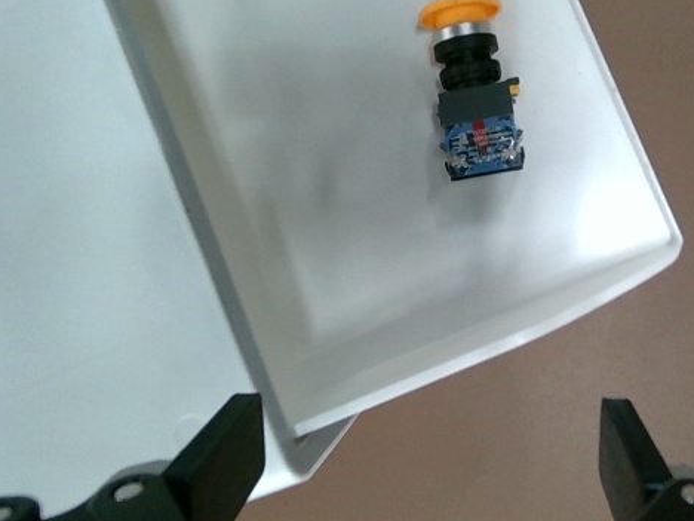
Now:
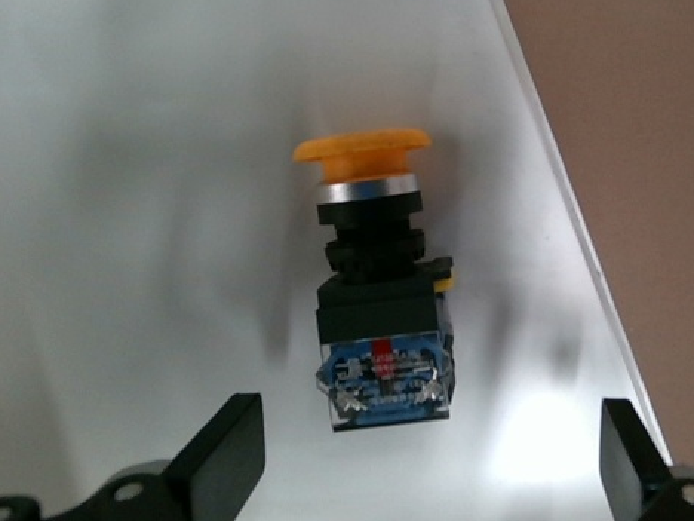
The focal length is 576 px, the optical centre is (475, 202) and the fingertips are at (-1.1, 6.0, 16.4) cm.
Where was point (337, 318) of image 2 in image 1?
[450, 109]
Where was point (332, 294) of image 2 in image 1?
[446, 95]
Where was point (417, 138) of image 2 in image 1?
out of view
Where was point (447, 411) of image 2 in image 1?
[520, 166]
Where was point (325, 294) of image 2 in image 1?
[442, 95]
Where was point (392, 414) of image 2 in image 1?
[486, 168]
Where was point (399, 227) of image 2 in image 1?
[485, 55]
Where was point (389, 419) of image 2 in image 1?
[485, 171]
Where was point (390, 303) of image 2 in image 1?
[483, 97]
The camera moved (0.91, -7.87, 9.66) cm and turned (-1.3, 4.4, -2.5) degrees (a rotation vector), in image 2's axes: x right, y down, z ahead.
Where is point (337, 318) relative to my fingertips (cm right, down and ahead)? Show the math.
Same point in image 1: (450, 109)
Lens distortion: small
Corrected for the turn = (450, 109) rotated by (1.3, -4.4, 2.5) degrees = (410, 93)
Parallax in y = 93 - 318 = -225 px
Pixels from centre = 93 - 202 = -109 px
Depth = (focal length * move down - pixels from centre * move ahead) / parallax = (576 * (-7.87) - (-109) * 9.66) / (-225) = (-4533.12 - (-1052.94)) / (-225) = -3480.18 / (-225) = 15.5 cm
Right of the camera = (x - centre x) * depth / focal length = (337 - 475) * 15.5 / 576 = -3.7 cm
Down from the camera = (y - centre y) * depth / focal length = (318 - 202) * 15.5 / 576 = 3.1 cm
From the fingertips = (right, down, depth) - fingertips = (-3.7, 3.1, 15.5) - (-1.1, 6.0, 16.4) = (-2.6, -2.9, -0.9) cm
Would the fingertips close on that exact spot? no
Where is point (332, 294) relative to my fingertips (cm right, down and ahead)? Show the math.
Same point in image 1: (446, 95)
Lens distortion: small
Corrected for the turn = (446, 95) rotated by (1.3, -4.4, 2.5) degrees = (406, 79)
Parallax in y = 79 - 294 = -215 px
Pixels from centre = 79 - 202 = -123 px
Depth = (focal length * move down - pixels from centre * move ahead) / parallax = (576 * (-7.87) - (-123) * 9.66) / (-215) = (-4533.12 - (-1188.18)) / (-215) = -3344.94 / (-215) = 15.6 cm
Right of the camera = (x - centre x) * depth / focal length = (332 - 475) * 15.6 / 576 = -3.9 cm
Down from the camera = (y - centre y) * depth / focal length = (294 - 202) * 15.6 / 576 = 2.5 cm
From the fingertips = (right, down, depth) - fingertips = (-3.9, 2.5, 15.6) - (-1.1, 6.0, 16.4) = (-2.8, -3.5, -0.8) cm
Would the fingertips close on that exact spot? no
